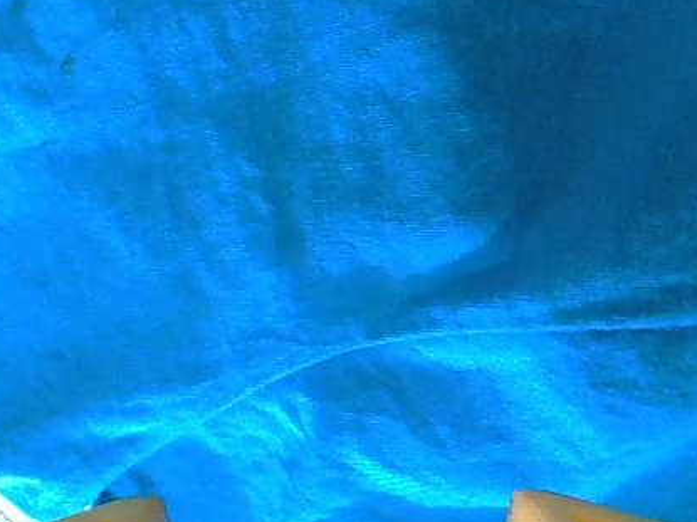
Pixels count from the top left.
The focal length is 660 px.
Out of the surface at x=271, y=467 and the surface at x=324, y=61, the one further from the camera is the surface at x=271, y=467.
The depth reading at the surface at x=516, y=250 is 121mm.
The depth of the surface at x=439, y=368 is 136mm.
